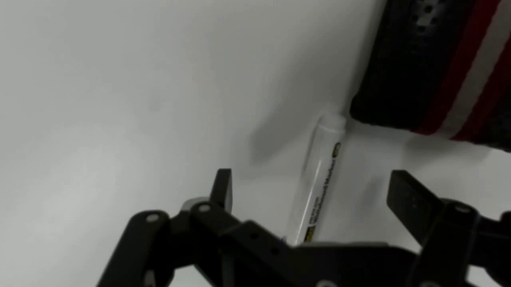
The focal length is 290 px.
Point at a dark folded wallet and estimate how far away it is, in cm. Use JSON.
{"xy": [419, 75], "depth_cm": 13.2}
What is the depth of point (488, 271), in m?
0.116
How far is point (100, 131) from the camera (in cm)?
17.3
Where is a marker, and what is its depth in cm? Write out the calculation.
Pixel: (319, 172)
Edge pixels: (301, 174), (329, 182)
Size in pixels = sqrt((329 - 301)**2 + (182 - 174)**2) = 29 px
Physical size ~ 1.8 cm
Distance = focal length * physical size / size in pixels = 290 * 1.8 / 29 = 18.0 cm
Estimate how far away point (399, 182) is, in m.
0.149
